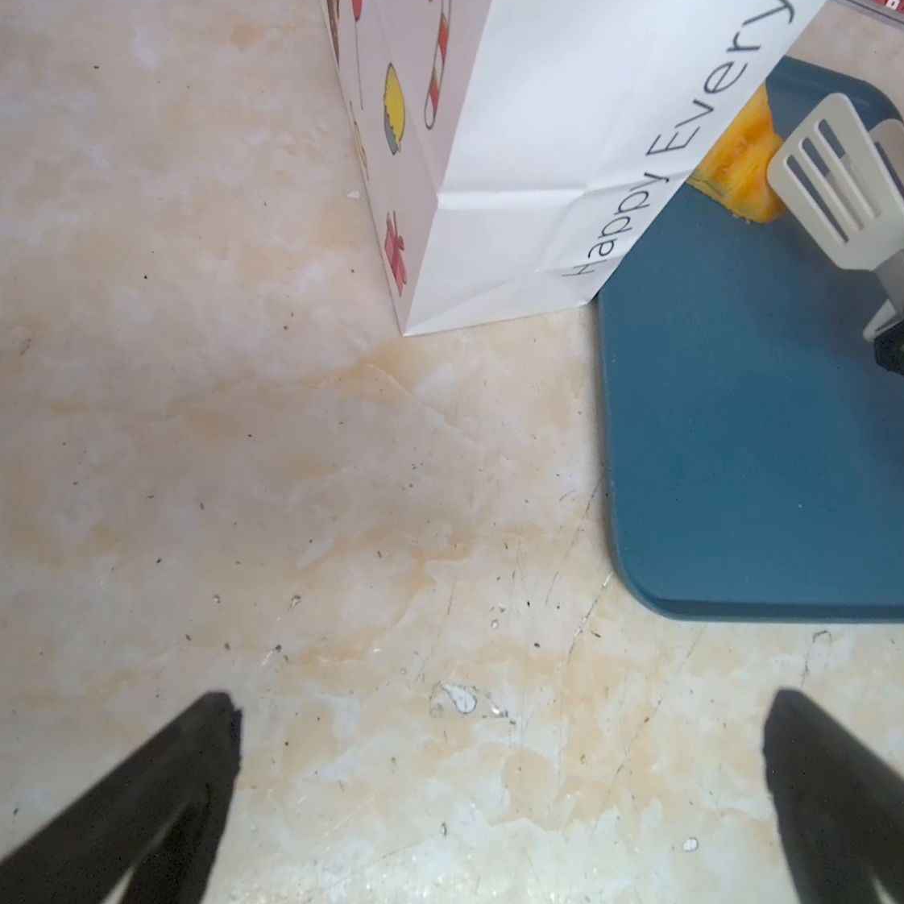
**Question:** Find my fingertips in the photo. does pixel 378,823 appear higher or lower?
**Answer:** Lower.

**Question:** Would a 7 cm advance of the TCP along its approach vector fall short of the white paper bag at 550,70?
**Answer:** Yes.

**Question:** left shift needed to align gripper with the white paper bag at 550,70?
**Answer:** No.

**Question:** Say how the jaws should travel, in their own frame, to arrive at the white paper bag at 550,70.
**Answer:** 1.6 cm to the right / 10.0 cm up / 11.2 cm forward.

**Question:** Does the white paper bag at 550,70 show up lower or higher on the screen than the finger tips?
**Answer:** Higher.

